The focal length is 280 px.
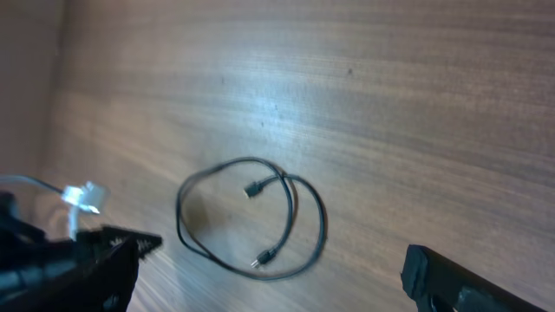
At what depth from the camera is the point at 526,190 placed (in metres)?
0.26

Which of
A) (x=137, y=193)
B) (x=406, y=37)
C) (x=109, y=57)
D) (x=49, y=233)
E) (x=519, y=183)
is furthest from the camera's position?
(x=49, y=233)

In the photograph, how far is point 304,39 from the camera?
0.38 meters

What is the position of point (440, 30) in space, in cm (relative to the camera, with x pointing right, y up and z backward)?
(17.6, 13.3, -29.7)

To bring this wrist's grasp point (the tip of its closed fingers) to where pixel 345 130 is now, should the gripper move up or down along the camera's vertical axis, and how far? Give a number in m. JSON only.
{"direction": "up", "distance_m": 0.065}

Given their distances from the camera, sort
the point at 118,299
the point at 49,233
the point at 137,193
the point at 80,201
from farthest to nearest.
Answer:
the point at 49,233 > the point at 137,193 > the point at 80,201 > the point at 118,299

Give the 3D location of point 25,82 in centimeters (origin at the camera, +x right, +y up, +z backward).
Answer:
(-65.8, 19.2, -73.6)

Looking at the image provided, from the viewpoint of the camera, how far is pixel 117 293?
8.3 centimetres

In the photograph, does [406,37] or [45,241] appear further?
[45,241]

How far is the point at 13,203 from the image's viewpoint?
1.054 feet

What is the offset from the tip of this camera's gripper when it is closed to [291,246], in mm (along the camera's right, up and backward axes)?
(23, -88, -283)

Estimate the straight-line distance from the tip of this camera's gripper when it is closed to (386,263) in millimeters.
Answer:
270

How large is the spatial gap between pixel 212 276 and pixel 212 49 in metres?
0.37

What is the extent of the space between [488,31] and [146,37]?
0.56 m

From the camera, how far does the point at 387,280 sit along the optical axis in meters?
0.32

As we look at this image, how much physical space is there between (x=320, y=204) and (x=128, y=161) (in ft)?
1.38

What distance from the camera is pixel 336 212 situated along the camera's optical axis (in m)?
0.35

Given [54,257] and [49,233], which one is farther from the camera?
[49,233]

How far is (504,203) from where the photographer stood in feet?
0.87

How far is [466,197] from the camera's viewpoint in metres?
0.28

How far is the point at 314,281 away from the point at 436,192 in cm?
18.3

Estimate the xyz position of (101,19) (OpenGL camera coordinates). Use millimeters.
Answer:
(-409, 320, -656)

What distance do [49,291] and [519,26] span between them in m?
0.38

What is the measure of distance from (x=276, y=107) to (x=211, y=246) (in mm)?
244

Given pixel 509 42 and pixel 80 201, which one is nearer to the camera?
pixel 509 42

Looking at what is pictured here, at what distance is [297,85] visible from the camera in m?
0.38

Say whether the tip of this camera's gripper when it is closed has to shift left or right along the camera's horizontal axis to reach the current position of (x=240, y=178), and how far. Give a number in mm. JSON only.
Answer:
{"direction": "left", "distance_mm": 51}
